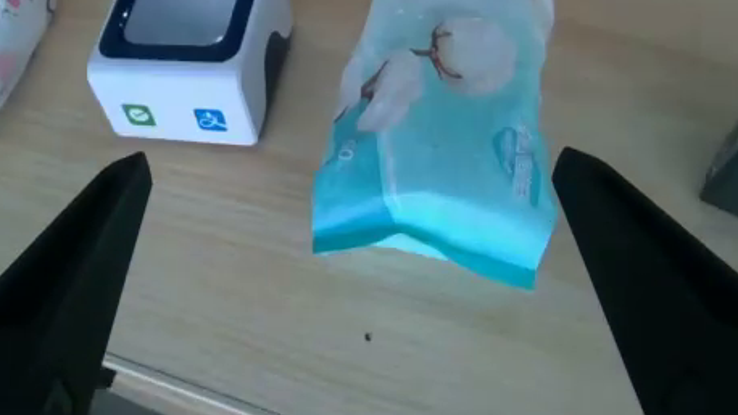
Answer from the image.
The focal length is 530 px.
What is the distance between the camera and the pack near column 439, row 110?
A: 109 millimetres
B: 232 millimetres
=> B
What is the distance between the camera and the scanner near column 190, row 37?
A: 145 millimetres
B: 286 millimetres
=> B
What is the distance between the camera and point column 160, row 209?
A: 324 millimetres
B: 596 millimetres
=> A
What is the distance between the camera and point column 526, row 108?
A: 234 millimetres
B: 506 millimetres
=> A
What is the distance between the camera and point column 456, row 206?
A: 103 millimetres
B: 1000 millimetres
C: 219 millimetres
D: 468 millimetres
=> C
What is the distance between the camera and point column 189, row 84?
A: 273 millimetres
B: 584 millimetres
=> A
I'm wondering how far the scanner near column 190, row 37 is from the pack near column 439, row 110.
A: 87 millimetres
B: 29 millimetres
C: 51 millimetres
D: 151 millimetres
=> D
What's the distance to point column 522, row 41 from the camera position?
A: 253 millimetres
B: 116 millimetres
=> A
